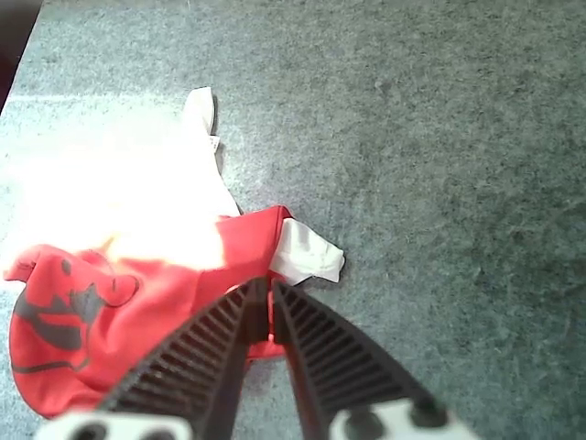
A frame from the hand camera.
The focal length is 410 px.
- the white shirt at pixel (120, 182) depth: 36.5cm
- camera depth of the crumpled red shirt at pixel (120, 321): 24.4cm
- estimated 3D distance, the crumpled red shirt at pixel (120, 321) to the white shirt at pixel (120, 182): 16.0cm
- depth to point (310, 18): 36.0cm
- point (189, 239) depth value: 26.5cm
